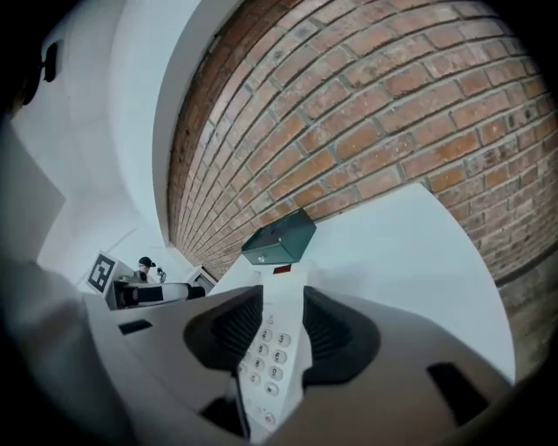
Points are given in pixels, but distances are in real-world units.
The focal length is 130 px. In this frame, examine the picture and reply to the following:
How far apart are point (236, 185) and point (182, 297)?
1.439 ft

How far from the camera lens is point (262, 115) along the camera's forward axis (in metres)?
0.303

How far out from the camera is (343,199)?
341mm

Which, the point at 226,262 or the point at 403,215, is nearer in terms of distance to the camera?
the point at 403,215

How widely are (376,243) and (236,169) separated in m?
0.475

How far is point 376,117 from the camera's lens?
0.199 meters

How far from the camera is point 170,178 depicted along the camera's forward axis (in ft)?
2.413

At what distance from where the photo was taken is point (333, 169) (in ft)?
1.020

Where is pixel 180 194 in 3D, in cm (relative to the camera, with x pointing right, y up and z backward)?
(-69.8, 19.7, -78.9)

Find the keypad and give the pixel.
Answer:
(265,348)

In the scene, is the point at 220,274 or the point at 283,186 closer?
the point at 283,186

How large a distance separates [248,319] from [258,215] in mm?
470

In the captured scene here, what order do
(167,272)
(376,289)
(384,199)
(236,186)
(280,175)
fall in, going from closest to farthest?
(376,289), (384,199), (280,175), (236,186), (167,272)

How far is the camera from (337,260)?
0.241 metres

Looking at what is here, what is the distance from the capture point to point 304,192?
1.268 feet

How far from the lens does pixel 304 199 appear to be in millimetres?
400

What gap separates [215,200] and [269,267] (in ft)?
1.487

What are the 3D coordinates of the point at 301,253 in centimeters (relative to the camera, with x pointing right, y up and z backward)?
(5.3, -7.7, -32.6)
